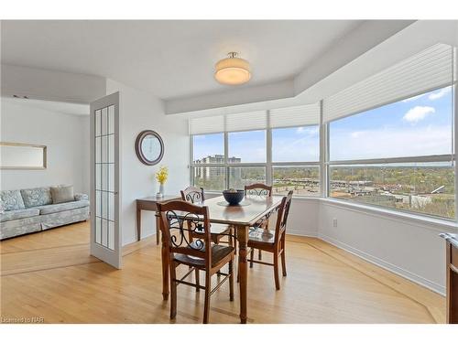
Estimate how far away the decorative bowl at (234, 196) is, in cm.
243.2
